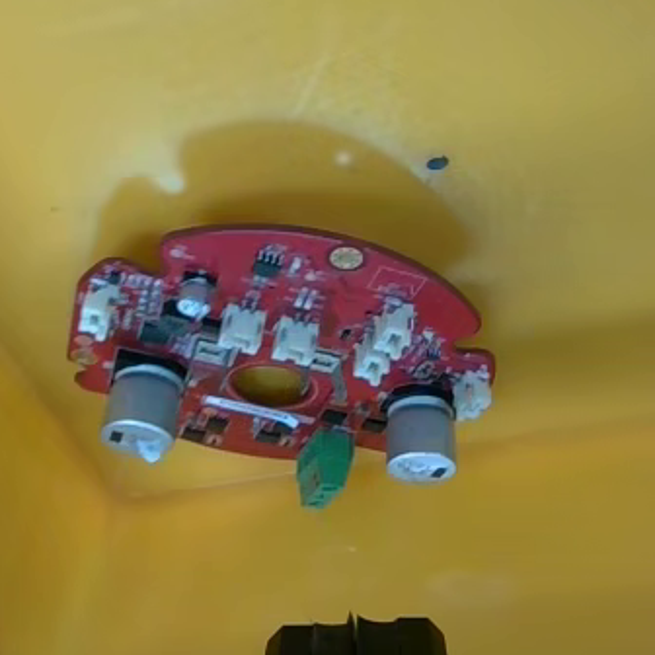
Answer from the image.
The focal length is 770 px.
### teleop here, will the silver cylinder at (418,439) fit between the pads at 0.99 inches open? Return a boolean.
True

